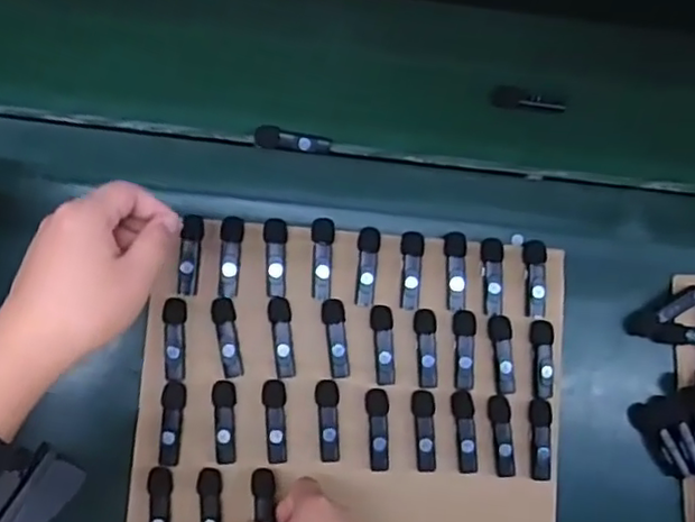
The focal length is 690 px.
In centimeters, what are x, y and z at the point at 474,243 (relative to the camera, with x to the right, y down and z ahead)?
(10.8, -1.5, 59.5)

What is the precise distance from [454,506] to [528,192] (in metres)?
0.281

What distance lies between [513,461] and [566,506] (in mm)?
64

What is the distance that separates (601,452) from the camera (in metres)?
0.603

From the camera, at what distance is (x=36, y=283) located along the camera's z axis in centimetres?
35.4

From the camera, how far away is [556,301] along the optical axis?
60.5 centimetres

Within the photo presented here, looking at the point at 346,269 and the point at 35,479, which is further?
the point at 346,269

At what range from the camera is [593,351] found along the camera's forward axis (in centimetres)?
61.5

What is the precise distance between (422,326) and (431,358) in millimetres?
28

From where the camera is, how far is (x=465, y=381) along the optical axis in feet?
1.909

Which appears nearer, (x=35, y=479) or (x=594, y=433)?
(x=35, y=479)

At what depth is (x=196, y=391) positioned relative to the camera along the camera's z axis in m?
0.555

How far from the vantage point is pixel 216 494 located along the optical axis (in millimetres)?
548

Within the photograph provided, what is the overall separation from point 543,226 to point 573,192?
1.74 inches

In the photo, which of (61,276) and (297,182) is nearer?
(61,276)

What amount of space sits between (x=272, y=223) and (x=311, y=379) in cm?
13.3

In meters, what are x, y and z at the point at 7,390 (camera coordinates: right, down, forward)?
(-0.166, 0.063, 0.332)

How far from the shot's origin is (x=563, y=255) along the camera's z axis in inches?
24.05

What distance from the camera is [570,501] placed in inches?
23.31

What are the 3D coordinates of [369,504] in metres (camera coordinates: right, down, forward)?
(0.017, 0.196, 0.561)

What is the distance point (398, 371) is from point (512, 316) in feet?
0.361
